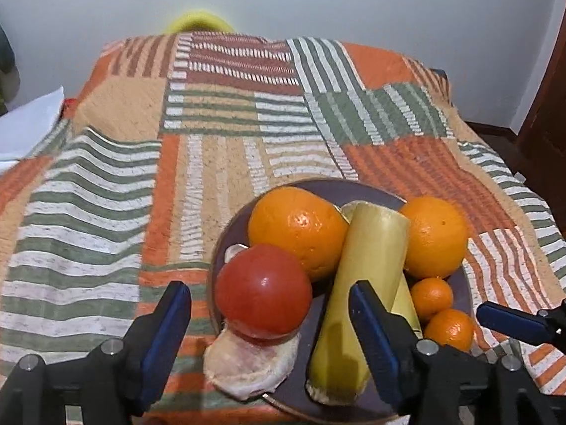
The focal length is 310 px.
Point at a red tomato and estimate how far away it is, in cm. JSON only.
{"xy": [263, 288], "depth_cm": 13.6}
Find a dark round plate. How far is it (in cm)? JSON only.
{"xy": [290, 396], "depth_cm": 14.8}
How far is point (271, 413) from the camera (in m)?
0.149
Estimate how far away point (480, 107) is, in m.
1.552
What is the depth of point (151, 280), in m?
0.194
